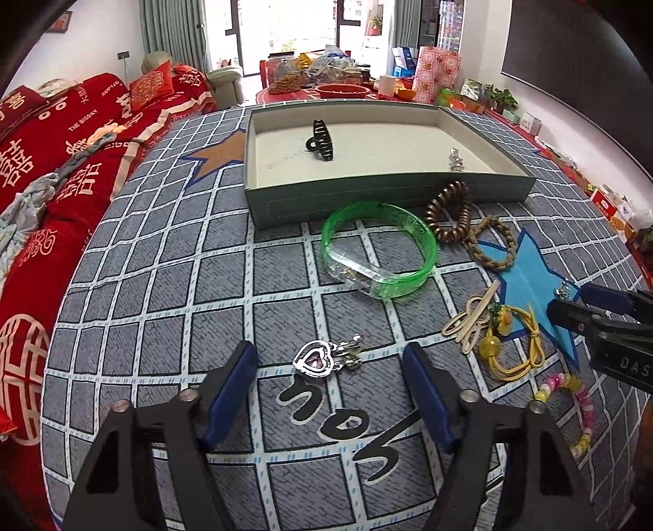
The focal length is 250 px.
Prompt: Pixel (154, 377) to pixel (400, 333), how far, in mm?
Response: 142 mm.

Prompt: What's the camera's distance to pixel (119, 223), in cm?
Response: 19.1 cm.

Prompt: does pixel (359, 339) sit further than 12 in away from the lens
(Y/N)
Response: N.

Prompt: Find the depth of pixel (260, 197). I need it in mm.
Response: 152 mm.

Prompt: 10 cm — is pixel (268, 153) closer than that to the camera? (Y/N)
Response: N.

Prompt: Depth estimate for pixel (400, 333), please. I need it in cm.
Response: 12.9 cm.

